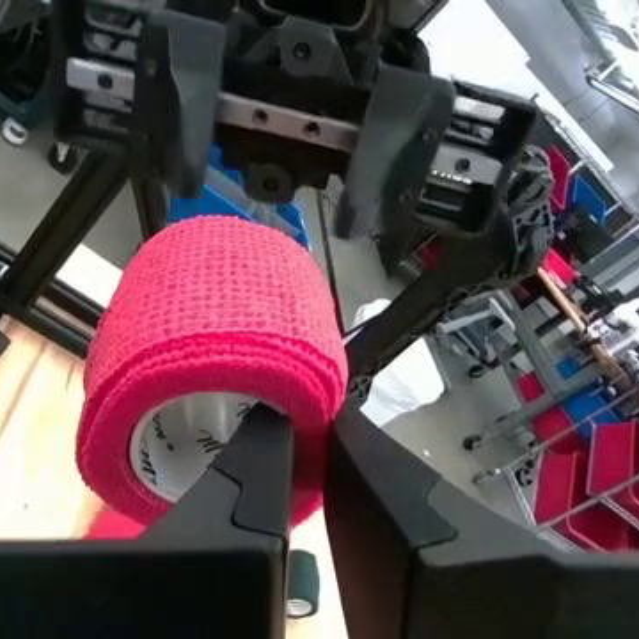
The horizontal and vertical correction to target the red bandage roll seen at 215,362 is 1.7 cm to the left and 1.8 cm up.
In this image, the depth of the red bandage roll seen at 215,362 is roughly 9.1 cm.
